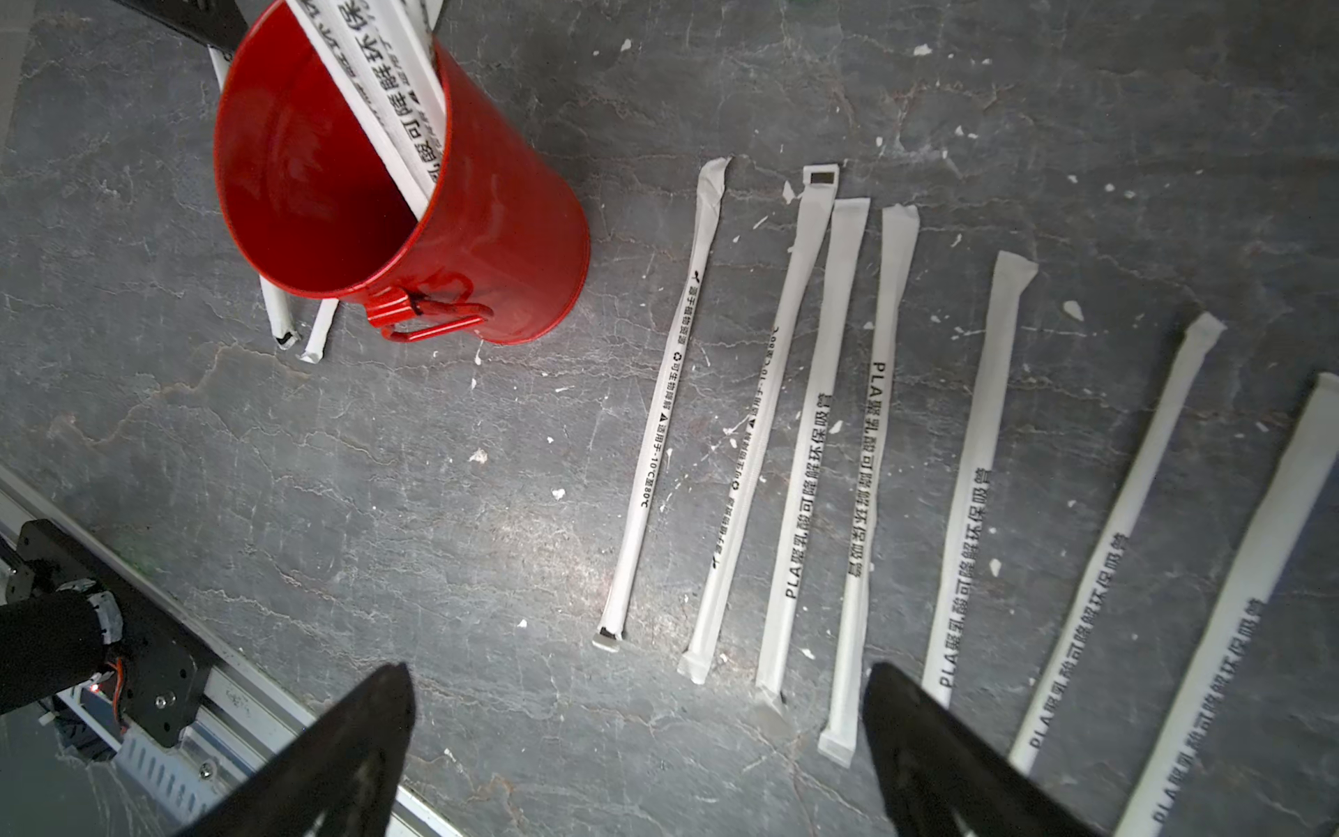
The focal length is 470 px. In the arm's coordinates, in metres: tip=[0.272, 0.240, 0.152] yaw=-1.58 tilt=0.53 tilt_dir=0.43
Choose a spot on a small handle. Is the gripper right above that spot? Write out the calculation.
Small handle: at (467, 312)
Spot straight below the gripper: (716, 535)
Offset right in the image ~ -0.084 m
Offset up in the image ~ 0.089 m
Image right, in the arm's axes = (cos(yaw), sin(yaw)) = (cos(-1.58), sin(-1.58)) = (-0.009, -1.000)
Image up, in the arm's axes = (-sin(yaw), cos(yaw)) = (1.000, -0.009)
Move = offset right * image right + offset up * image up = -0.084 * (-0.009, -1.000) + 0.089 * (1.000, -0.009) = (0.090, 0.083) m
New position = tip + move = (0.272, 0.240) + (0.090, 0.083) = (0.362, 0.323) m
Length of the move = sqrt(0.090**2 + 0.083**2) = 0.122 m
Lined up (within 0.02 m)? 0.122 >= 0.02, so no
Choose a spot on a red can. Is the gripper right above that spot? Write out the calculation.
Red can: at (481, 268)
Spot straight below the gripper: (716, 535)
Offset right in the image ~ -0.078 m
Offset up in the image ~ 0.103 m
Image right, in the arm's axes = (cos(yaw), sin(yaw)) = (cos(-1.58), sin(-1.58)) = (-0.009, -1.000)
Image up, in the arm's axes = (-sin(yaw), cos(yaw)) = (1.000, -0.009)
Move = offset right * image right + offset up * image up = -0.078 * (-0.009, -1.000) + 0.103 * (1.000, -0.009) = (0.104, 0.077) m
New position = tip + move = (0.272, 0.240) + (0.104, 0.077) = (0.376, 0.317) m
Length of the move = sqrt(0.104**2 + 0.077**2) = 0.129 m
Lined up (within 0.02 m)? 0.129 >= 0.02, so no
